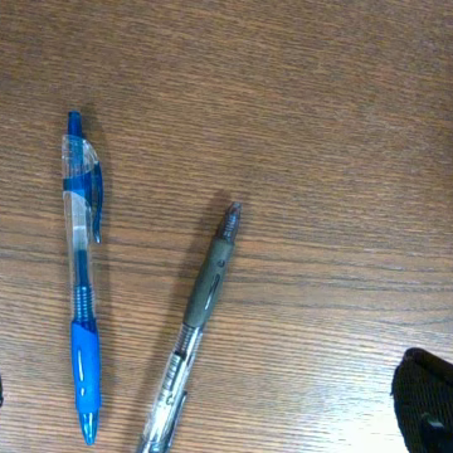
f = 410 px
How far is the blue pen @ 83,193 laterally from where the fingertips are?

left 5 cm

